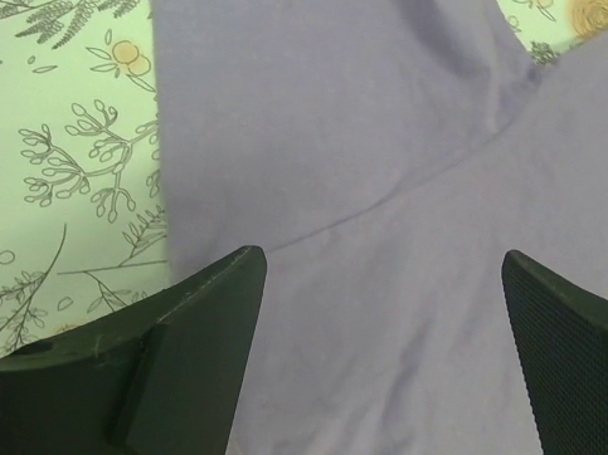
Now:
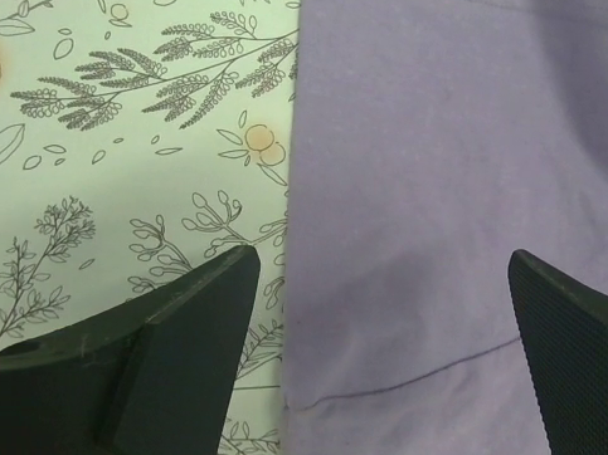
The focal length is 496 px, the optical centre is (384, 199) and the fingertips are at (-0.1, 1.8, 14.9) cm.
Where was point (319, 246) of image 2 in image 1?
[189, 141]
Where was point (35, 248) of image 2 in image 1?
out of view
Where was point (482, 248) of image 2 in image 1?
[334, 131]
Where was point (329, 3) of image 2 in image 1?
out of view
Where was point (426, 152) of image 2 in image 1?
[275, 54]
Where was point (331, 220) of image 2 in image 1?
[198, 118]
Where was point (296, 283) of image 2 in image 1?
[173, 173]
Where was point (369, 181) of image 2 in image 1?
[227, 82]
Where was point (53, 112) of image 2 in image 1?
out of view
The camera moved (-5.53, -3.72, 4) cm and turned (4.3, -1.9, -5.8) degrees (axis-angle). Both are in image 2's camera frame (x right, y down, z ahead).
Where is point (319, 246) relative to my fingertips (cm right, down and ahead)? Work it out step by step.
Same point in image 1: (189, 141)
Lens distortion: small
Without the rotation = (189, 141) rotated by (-4.3, 1.9, 5.8) degrees = (214, 161)
Shift in x = 214 − 319 = -105 px
Pixels from centre = 214 − 384 = -170 px
Depth = (focal length × move right − pixels from centre × move ahead) / shift = (496 × (-5.53) − (-170) × 4) / (-105) = (-2742.88 − (-680)) / (-105) = -2062.88 / (-105) = 19.6 cm
Right of the camera = (x − centre x) × depth / focal length = (319 − 384) × 19.6 / 496 = -2.6 cm
Down from the camera = (y − centre y) × depth / focal length = (246 − 199) × 19.6 / 496 = 1.9 cm
Offset = (right, down, depth) − fingertips = (-2.6, 1.9, 19.6) − (-0.1, 1.8, 14.9) = (-2.5, 0.1, 4.7) cm
Would the fingertips close on that exact spot? no
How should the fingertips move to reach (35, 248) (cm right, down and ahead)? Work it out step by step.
Same point in image 1: out of view, so can't triangulate
Estimated depth ≈ 17.1 cm
Right of the camera ≈ -12.2 cm
Down from the camera ≈ 1.7 cm
Offset = (right, down, depth) − fingertips = (-12.2, 1.7, 17.1) − (-0.1, 1.8, 14.9) = (-12.1, -0.1, 2.2) cm
Would the fingertips close on that exact spot? no
